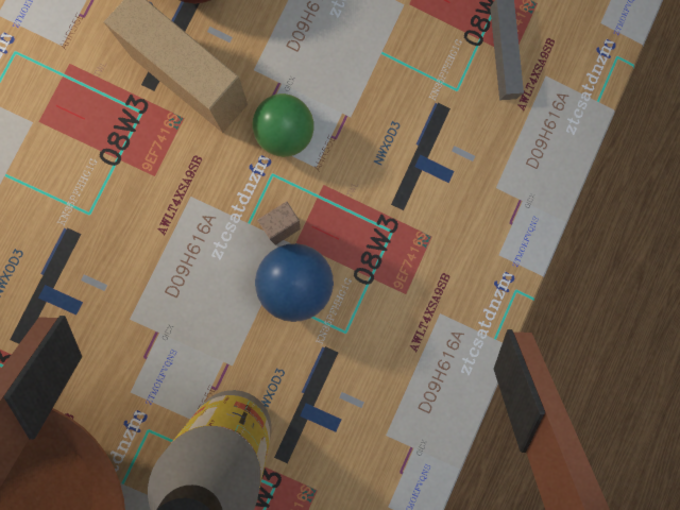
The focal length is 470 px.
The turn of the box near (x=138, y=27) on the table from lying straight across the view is 39°.
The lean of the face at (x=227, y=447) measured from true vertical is 28°.
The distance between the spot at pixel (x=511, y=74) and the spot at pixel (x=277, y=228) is 21.5 centimetres.
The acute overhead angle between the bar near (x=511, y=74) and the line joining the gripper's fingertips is 83°.
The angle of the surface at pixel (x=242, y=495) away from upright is 29°.
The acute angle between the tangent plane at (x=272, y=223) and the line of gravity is 90°.
